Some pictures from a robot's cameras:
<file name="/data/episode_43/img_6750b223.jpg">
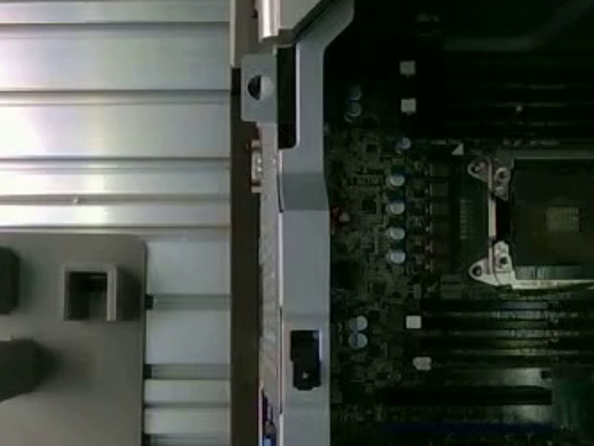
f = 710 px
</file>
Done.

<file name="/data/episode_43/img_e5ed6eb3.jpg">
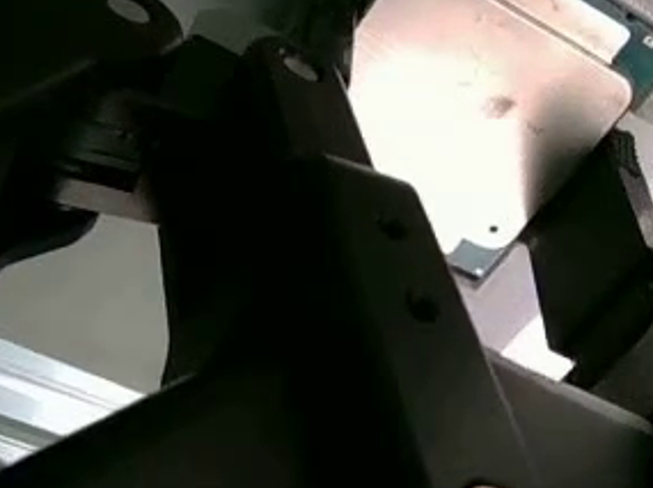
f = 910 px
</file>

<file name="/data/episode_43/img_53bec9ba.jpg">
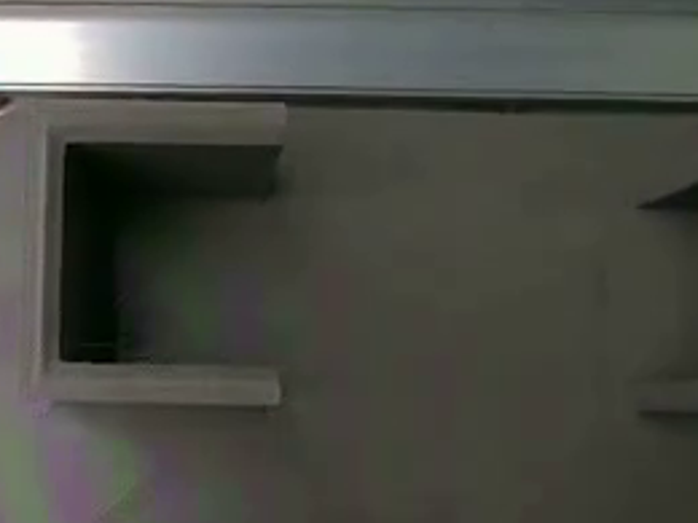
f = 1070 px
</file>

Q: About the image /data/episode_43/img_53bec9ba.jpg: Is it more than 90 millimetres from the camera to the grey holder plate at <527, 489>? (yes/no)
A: Yes
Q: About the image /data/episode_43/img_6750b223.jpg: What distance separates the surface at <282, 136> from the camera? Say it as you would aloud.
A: Two hundred fifty-nine millimetres
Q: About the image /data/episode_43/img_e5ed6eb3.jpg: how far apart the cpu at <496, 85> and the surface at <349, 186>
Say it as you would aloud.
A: Fifty millimetres
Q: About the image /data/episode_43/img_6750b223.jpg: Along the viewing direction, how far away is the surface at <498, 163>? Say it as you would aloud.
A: Four hundred five millimetres
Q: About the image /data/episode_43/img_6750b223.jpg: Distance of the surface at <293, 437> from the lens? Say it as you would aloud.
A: Two hundred thirty millimetres
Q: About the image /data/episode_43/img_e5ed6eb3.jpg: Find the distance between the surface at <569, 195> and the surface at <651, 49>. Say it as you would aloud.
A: Thirty millimetres
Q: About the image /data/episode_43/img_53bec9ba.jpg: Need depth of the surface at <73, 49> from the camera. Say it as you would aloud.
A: One hundred eighty millimetres
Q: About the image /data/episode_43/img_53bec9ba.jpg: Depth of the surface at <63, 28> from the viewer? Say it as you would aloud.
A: One hundred eighty millimetres
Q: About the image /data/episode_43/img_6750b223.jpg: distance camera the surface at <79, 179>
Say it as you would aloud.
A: Four hundred two millimetres
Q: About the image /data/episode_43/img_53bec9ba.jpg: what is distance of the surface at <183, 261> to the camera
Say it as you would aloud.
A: One hundred seventy-three millimetres
